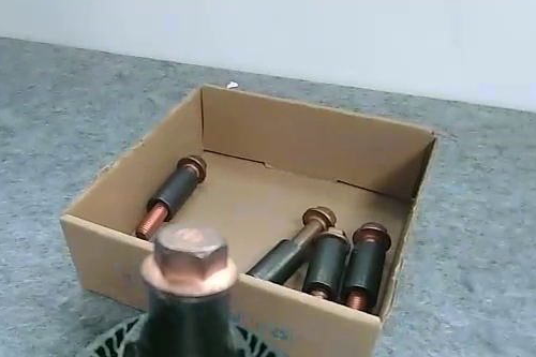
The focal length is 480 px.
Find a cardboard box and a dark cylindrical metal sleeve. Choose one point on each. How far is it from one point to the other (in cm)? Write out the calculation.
Cardboard box: pixel (283, 157), depth ≈ 33.1 cm
Dark cylindrical metal sleeve: pixel (178, 188), depth ≈ 30.0 cm
Offset across the image ≈ 7.4 cm
Depth offset = 33.1 - 30.0 = 3.1 cm
Straight-line distance = √(offset across the image² + depth offset²) = √(7.4² + 3.1²) = 8.0 cm
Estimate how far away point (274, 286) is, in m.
0.196
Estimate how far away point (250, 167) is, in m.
0.342
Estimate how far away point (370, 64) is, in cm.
42.1
